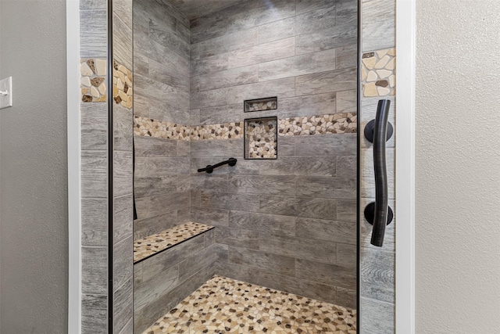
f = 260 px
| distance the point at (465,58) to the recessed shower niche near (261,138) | 61.4 inches |
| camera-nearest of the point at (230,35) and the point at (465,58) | the point at (465,58) |
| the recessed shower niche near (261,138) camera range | 88.8 inches |
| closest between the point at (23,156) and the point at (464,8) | the point at (464,8) |
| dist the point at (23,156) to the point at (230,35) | 69.8 inches |
